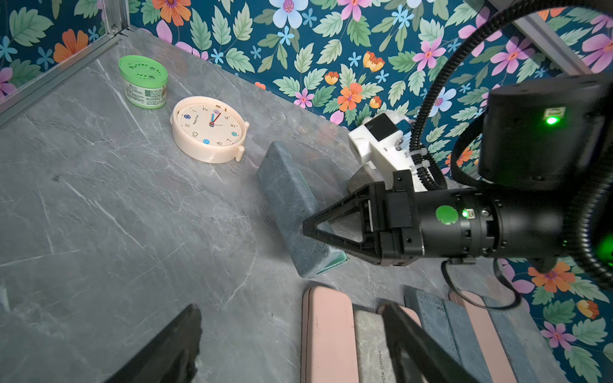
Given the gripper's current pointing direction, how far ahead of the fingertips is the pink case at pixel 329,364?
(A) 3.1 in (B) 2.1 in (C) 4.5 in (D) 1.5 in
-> A
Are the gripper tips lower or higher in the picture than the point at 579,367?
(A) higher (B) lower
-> A
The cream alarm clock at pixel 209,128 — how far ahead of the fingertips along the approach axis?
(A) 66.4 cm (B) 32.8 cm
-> B
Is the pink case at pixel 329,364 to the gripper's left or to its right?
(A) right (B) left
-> A
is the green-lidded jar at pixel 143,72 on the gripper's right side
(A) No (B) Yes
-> A
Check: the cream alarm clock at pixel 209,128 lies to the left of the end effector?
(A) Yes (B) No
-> A
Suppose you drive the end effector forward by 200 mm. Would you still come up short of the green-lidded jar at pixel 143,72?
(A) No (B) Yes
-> B
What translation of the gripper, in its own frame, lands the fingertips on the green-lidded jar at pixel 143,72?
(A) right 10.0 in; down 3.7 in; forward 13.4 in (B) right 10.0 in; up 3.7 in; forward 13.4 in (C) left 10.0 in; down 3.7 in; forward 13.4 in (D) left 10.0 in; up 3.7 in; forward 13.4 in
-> D
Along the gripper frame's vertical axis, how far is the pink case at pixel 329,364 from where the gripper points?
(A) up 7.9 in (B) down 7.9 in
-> B
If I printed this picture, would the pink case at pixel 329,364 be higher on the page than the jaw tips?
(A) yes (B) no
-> B
